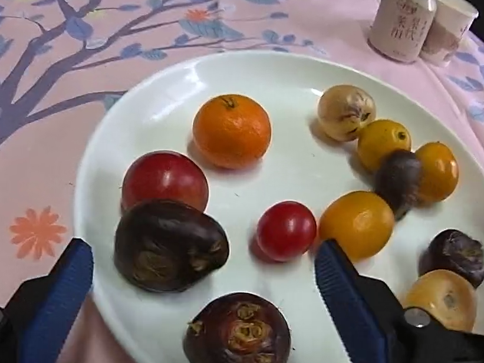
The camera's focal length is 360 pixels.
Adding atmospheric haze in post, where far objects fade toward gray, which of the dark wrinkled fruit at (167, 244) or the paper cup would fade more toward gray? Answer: the paper cup
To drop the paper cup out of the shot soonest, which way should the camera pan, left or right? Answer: left
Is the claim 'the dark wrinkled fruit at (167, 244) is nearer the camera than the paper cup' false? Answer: no
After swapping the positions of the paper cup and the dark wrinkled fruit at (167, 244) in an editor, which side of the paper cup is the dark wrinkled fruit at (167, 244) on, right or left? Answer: right
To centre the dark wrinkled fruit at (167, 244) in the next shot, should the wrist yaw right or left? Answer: left
